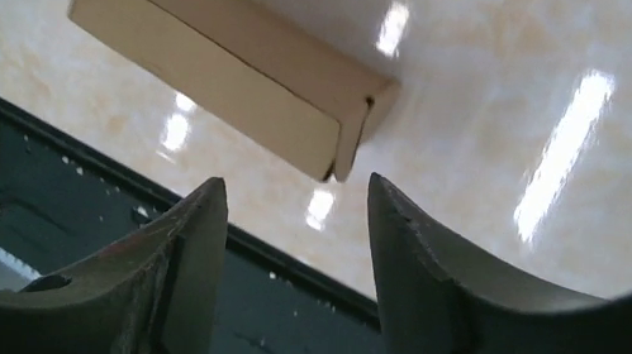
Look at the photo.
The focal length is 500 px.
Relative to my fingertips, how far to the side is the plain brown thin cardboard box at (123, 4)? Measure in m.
left 0.099
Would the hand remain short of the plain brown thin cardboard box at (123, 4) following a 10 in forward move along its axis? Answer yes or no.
no
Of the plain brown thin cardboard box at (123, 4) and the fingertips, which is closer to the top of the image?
the plain brown thin cardboard box at (123, 4)
